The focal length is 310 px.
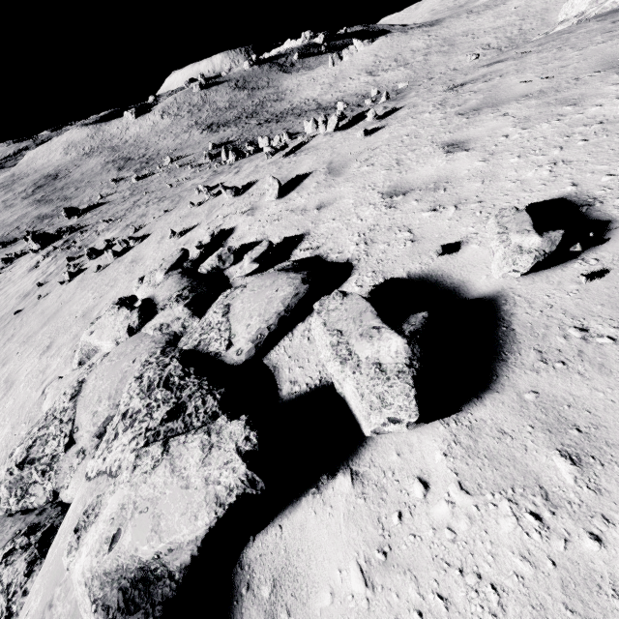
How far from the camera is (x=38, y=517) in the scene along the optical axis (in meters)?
3.19

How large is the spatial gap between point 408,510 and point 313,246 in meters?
3.36

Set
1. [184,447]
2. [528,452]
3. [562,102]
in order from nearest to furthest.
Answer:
[528,452]
[184,447]
[562,102]

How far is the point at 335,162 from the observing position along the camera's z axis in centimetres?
632

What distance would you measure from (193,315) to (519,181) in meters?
3.94

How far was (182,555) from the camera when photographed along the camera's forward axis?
1.89 m

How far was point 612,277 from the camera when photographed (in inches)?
78.2

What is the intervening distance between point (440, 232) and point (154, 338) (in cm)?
363

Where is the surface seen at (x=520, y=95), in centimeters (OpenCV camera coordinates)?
(301, -305, 441)

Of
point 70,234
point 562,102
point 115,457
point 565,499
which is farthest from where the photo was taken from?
point 70,234

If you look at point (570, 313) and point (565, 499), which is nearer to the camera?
point (565, 499)

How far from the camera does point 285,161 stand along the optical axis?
889cm

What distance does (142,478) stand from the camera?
2.19 metres

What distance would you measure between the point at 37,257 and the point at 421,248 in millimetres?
27140

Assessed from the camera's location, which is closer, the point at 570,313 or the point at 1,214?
the point at 570,313

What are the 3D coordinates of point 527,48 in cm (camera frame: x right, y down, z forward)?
(443, -529, 628)

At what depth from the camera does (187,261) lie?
229 inches

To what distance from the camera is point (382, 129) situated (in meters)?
6.44

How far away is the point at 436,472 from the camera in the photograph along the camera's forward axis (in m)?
1.74

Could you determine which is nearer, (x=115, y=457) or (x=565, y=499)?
(x=565, y=499)

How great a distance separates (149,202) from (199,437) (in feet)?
77.9

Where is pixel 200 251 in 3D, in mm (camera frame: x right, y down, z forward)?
(-2365, -1251, 6727)

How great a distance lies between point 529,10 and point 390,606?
72.2 meters
